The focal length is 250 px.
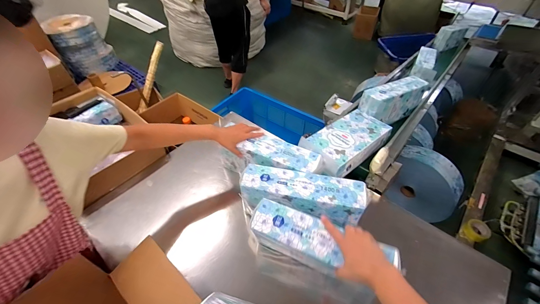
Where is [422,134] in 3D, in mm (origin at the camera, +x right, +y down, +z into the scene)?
(968, -113, 1566)

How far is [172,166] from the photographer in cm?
96.3

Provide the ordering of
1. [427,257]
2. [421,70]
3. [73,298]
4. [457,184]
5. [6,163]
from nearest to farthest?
[6,163] < [73,298] < [427,257] < [421,70] < [457,184]

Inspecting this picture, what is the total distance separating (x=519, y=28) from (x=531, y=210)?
122.0cm

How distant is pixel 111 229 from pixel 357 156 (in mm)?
836

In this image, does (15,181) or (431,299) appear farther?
(431,299)

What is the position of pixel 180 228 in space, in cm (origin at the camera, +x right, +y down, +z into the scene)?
(-29.8, 25.4, 82.1)

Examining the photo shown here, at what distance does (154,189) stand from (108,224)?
17.4cm

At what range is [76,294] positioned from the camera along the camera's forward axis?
594 millimetres

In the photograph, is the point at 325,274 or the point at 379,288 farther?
the point at 325,274

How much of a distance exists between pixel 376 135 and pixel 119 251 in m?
0.92

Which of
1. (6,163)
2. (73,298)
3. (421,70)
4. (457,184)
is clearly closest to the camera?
(6,163)

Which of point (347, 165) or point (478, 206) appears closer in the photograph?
point (347, 165)

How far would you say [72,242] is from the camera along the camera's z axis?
0.60 meters

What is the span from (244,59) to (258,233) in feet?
6.79

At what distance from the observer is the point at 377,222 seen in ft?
2.73

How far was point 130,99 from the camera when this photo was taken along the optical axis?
5.565ft

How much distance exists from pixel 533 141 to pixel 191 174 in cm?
235.5

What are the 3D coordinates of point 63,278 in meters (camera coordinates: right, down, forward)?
(-0.468, 0.287, 0.560)

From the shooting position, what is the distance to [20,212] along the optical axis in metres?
0.48

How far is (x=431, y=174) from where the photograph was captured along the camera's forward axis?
139.1cm

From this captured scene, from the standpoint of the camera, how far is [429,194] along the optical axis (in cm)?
139.1

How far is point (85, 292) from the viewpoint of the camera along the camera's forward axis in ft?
2.00
